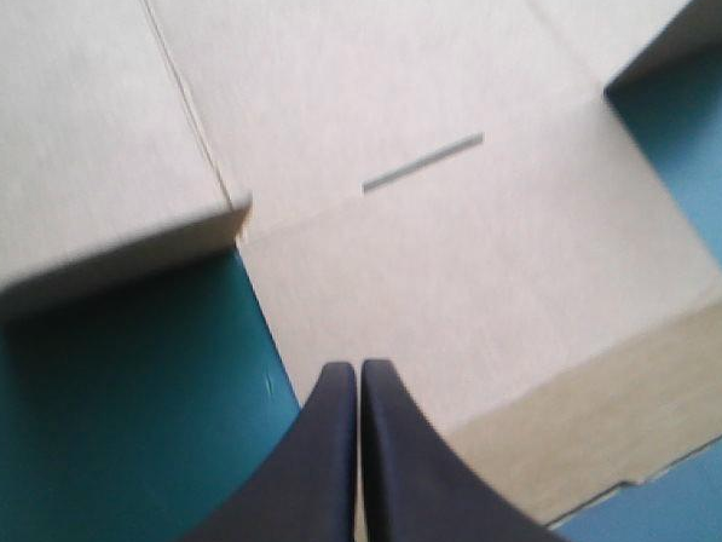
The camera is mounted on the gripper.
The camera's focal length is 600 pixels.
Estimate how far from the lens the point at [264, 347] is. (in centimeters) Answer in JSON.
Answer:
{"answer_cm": 24.1}
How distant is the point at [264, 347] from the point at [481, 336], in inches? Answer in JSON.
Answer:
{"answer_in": 3.4}
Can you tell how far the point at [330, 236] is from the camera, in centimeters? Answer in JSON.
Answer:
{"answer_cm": 25.7}
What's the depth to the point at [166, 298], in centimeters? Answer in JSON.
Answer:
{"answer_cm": 24.8}
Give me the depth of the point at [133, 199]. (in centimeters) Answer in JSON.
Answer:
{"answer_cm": 25.9}
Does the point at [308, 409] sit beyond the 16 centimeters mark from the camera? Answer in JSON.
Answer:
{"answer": false}
